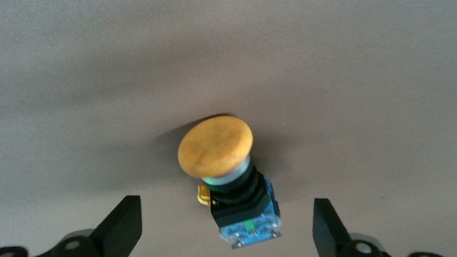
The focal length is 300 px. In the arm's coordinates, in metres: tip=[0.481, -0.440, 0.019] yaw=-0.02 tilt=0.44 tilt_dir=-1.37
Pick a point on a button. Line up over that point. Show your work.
Button: at (228, 183)
Where the gripper would land: (227, 214)
Gap right in the image ≈ 0.001 m
Gap up in the image ≈ 0.025 m
Image right, in the arm's axes = (cos(yaw), sin(yaw)) = (cos(-0.02), sin(-0.02)) = (1.000, -0.020)
Image up, in the arm's axes = (-sin(yaw), cos(yaw)) = (0.020, 1.000)
Move = gap right · image right + gap up · image up = 0.001 · (1.000, -0.020) + 0.025 · (0.020, 1.000) = (0.002, 0.025) m
Goal = tip + move = (0.481, -0.440) + (0.002, 0.025) = (0.483, -0.415) m
Length of the move = √(0.002² + 0.025²) = 0.025 m
Lined up before moving (within 0.02 m)? 0.025 ≥ 0.02, so no
